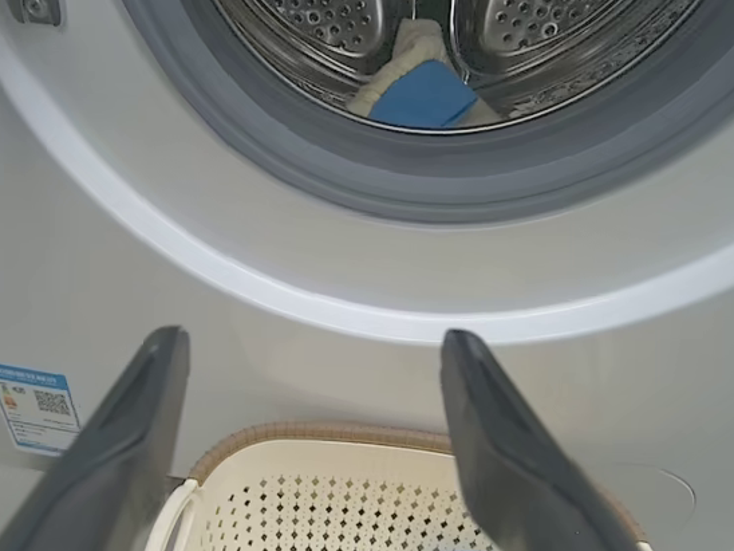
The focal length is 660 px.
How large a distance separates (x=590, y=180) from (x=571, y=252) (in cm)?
4.7

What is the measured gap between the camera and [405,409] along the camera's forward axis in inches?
17.44

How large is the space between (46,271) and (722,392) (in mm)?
409

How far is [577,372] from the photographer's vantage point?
0.405 m

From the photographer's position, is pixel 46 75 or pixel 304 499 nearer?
pixel 46 75

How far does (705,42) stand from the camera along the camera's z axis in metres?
0.314

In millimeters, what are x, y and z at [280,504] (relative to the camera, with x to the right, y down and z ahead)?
(-63, 167, 482)

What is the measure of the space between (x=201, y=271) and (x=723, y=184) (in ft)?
0.920

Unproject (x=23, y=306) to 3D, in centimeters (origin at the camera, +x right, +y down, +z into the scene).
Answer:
(-21.7, 2.0, 40.1)

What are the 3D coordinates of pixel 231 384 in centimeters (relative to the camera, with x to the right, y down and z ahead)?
(-9.1, 7.3, 43.7)

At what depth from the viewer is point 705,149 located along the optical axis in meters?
0.334

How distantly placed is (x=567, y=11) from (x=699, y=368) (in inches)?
14.94

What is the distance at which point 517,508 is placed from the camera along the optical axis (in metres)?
0.081

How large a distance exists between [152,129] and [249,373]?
6.76 inches

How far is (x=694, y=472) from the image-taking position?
0.462 m

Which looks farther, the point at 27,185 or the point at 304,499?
the point at 304,499

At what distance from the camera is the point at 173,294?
38.5cm

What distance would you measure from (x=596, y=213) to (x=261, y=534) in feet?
1.066

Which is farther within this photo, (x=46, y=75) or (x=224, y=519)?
(x=224, y=519)

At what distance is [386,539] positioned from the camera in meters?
0.509

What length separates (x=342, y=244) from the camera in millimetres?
382
